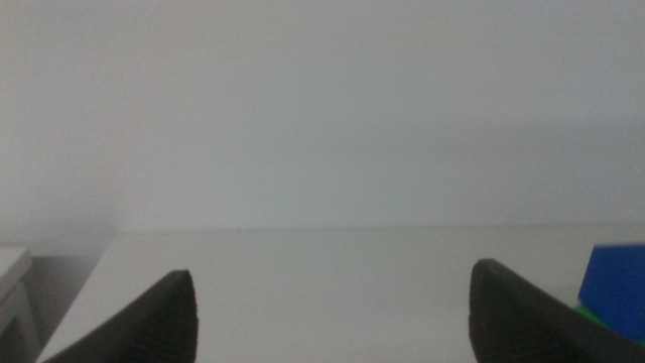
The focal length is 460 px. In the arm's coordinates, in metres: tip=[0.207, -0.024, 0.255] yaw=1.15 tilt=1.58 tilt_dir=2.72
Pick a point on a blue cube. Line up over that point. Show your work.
Blue cube: pixel (615, 301)
Where the gripper would land: below the picture
Error right in the picture: about 0.195 m
Error up in the picture: about 0.153 m
Picture right, in the arm's axes = (cos(yaw), sin(yaw)) = (cos(1.15), sin(1.15)) = (0.408, 0.913)
Picture up, in the arm's axes = (-sin(yaw), cos(yaw)) = (-0.913, 0.408)
Move = error right * picture right + error up * picture up = 0.195 * (0.408, 0.913) + 0.153 * (-0.913, 0.408) = (-0.060, 0.240) m
Target = tip + move = (0.207, -0.024) + (-0.060, 0.240) = (0.147, 0.216) m
Distance to move = sqrt((-0.060)^2 + 0.240^2) = 0.247 m
Lined up before the move (within 0.02 m)? 0.247 >= 0.02, so no
